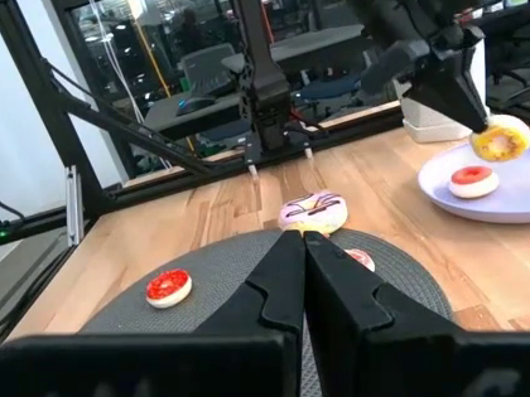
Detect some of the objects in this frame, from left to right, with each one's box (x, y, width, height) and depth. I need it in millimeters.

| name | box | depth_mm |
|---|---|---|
| red frosted donut | [146, 270, 46, 39] | 428 |
| pink striped donut | [278, 190, 70, 46] | 467 |
| red frosted donut | [448, 166, 52, 33] | 439 |

